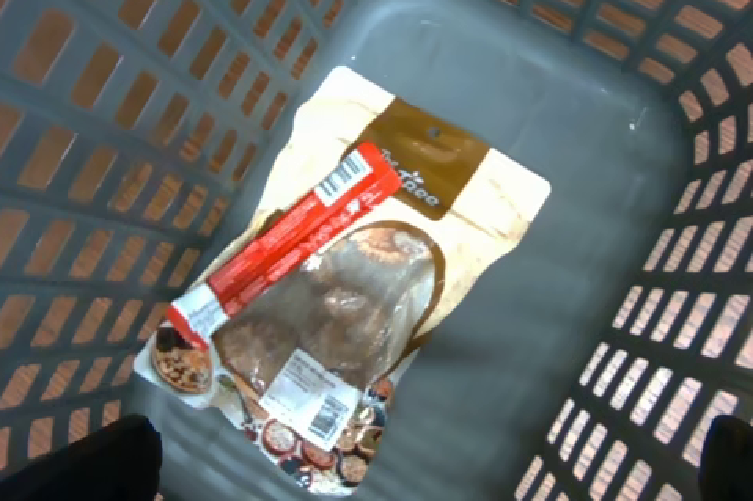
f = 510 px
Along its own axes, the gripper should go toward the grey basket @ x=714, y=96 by 15.3 centimetres to the right and 3.5 centimetres up.
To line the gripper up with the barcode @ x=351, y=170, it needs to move 4.0 centimetres to the left.
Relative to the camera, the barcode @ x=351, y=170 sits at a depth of 29.0 centimetres.
